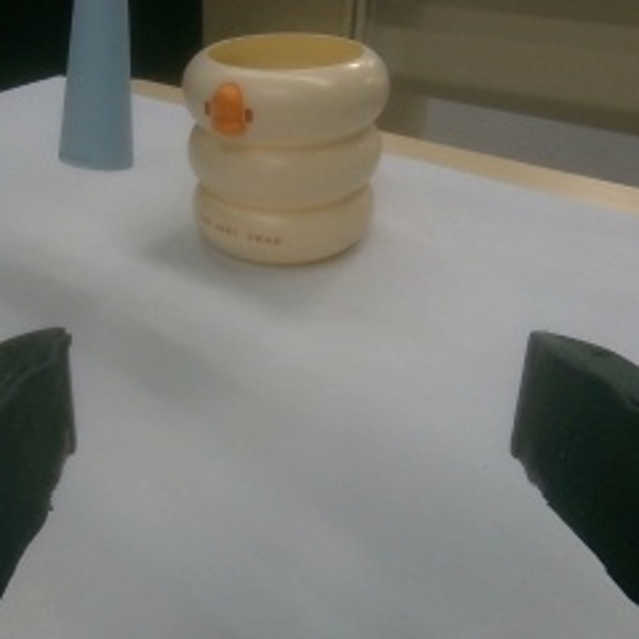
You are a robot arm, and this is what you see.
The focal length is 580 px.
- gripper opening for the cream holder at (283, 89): 3.8 inches
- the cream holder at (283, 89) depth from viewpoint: 10.1 inches
